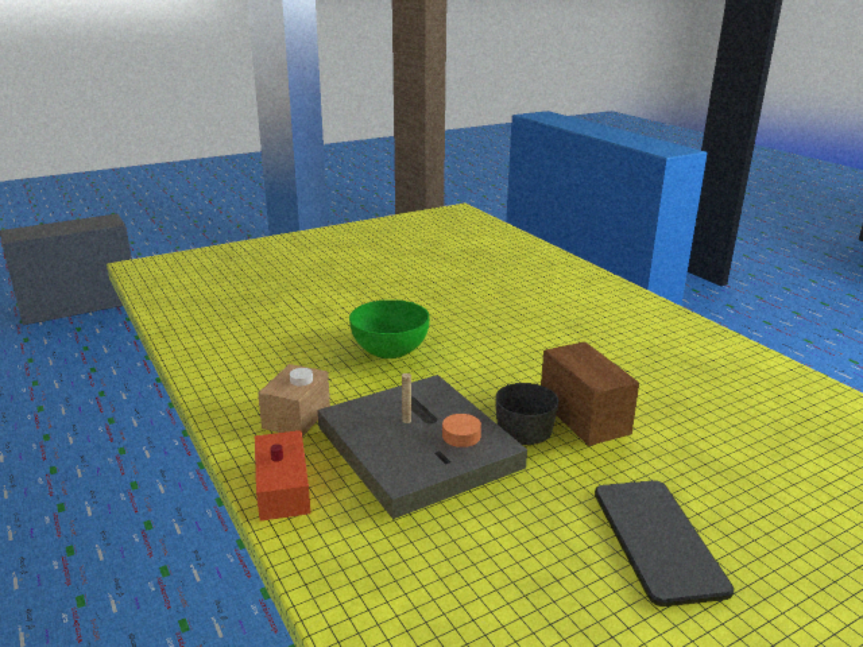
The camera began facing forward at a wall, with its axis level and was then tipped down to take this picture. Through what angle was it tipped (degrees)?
Approx. 26°.

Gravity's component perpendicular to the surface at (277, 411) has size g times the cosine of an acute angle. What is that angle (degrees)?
Approx. 90°.

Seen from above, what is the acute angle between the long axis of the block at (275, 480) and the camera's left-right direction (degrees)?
Approx. 77°.

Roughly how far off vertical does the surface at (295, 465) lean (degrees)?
Approx. 90°.

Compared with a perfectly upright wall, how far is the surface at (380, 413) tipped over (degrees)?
Approx. 90°.

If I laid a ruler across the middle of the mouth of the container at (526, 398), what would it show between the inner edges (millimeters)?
Approx. 67 mm.

